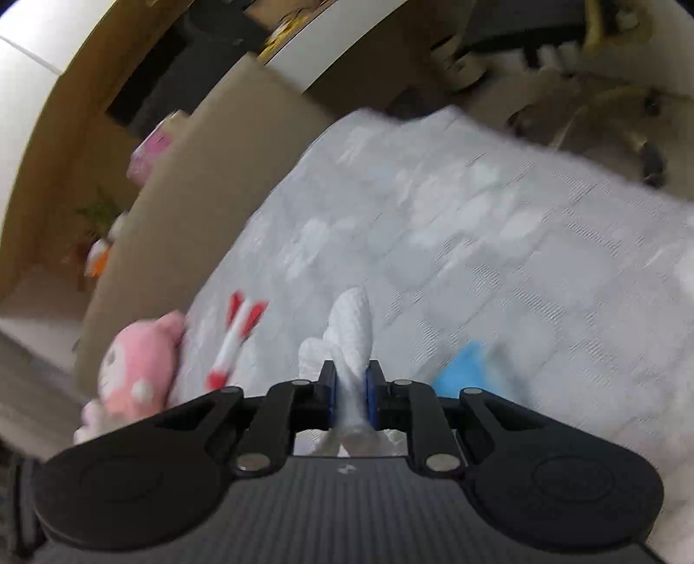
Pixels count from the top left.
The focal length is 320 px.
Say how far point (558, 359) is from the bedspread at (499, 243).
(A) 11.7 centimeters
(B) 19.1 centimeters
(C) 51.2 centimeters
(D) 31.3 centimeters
(A) 11.7 centimeters
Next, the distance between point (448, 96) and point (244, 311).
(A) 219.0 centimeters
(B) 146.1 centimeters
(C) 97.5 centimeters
(B) 146.1 centimeters
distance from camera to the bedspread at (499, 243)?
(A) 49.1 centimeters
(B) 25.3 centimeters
(B) 25.3 centimeters
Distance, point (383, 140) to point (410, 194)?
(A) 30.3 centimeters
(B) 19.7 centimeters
(B) 19.7 centimeters
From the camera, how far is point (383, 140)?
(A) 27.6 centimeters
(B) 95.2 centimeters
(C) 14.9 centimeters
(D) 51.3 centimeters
(D) 51.3 centimeters
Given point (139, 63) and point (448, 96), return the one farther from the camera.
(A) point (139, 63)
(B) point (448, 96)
(B) point (448, 96)
